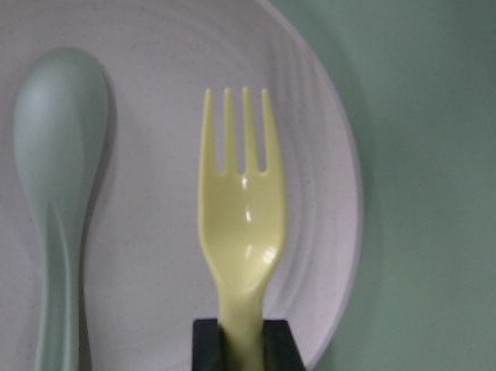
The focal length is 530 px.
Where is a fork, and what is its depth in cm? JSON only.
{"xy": [242, 223], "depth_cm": 15.0}
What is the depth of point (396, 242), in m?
0.21
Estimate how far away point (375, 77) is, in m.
0.21
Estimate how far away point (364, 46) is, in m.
0.21
